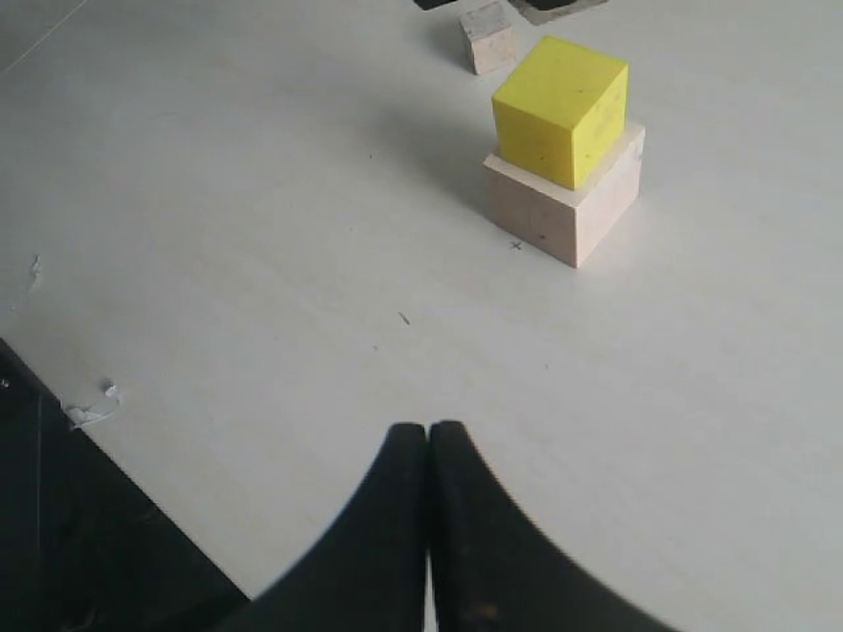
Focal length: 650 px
**Question:** Left/right offset of the yellow cube near <560, 108> with respect to the end effector? Roughly is fine.
**Answer:** 9 centimetres right.

**Question:** left shift needed to align gripper with the grained light-wood cube near <555, 217>? (Y/N)
**Answer:** N.

**Question:** Which vertical way does the arm shift, in its camera's picture, to aim straight at the yellow cube near <560, 108>?
**Answer:** Up.

**Question:** fingertips to the yellow cube near <560, 108>, forward component along the tool axis only? Roughly is fine.
**Answer:** ~30 centimetres.

**Question:** How much more must the gripper move forward for its fingers to be level with the grained light-wood cube near <555, 217>? Roughly is fine.
**Answer:** ~34 centimetres.

